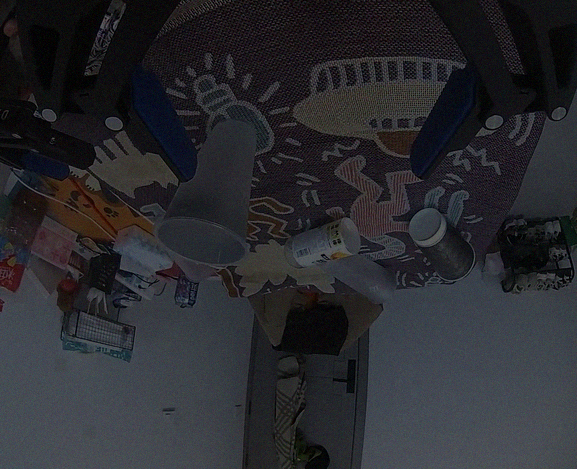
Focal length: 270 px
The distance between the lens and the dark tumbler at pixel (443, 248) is 0.365 m.
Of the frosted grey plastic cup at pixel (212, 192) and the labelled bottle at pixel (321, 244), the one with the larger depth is the labelled bottle.
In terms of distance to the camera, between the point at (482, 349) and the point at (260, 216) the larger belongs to the point at (482, 349).
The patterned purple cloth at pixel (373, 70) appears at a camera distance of 0.208 m.
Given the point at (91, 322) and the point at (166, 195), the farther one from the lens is the point at (91, 322).
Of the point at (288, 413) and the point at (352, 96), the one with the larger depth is the point at (288, 413).
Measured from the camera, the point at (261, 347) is 1.925 m away.
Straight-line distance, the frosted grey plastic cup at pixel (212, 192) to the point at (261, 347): 1.941 m.
